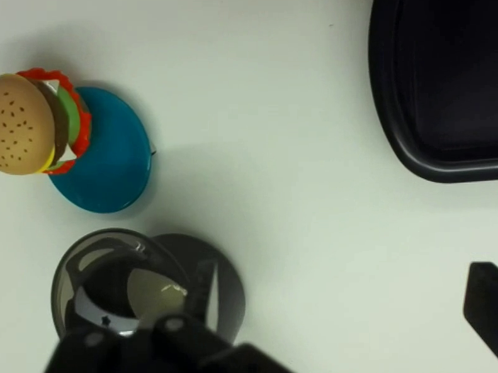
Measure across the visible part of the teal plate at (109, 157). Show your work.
Physical size ~ 9.4 cm
Edges: (89, 211), (122, 100)
Size in the image = sqrt((122 - 89)**2 + (211 - 100)**2) = 116 px
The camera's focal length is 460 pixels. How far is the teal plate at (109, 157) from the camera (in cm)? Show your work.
Depth = focal length * physical size / size in the image = 460 * 9.4 / 116 = 37.3 cm
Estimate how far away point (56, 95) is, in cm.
31.7
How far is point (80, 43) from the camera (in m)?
0.342
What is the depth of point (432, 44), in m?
0.290
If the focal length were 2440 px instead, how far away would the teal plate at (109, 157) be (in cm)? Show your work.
Depth = focal length * physical size / size in the image = 2440 * 9.4 / 116 = 197.7 cm
